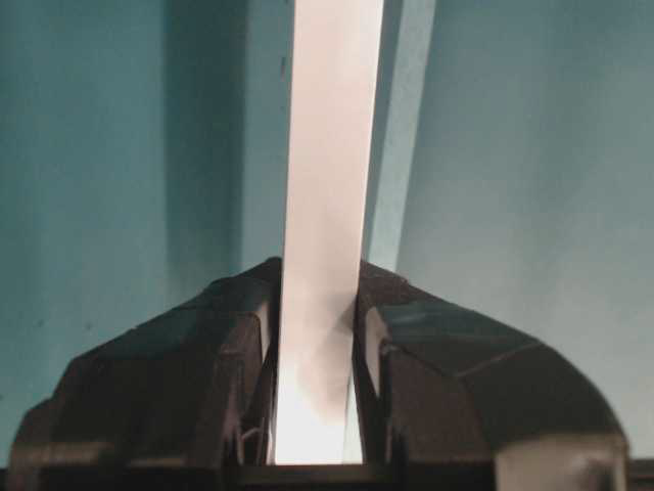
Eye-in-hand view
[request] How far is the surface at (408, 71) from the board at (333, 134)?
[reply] approximately 14.5 cm
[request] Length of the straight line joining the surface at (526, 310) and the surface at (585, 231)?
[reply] approximately 4.1 cm
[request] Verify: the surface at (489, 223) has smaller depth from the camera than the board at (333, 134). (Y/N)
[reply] N
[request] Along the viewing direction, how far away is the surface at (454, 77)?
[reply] approximately 25.3 cm
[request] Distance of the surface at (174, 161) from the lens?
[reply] approximately 26.3 cm
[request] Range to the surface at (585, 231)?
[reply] approximately 27.1 cm
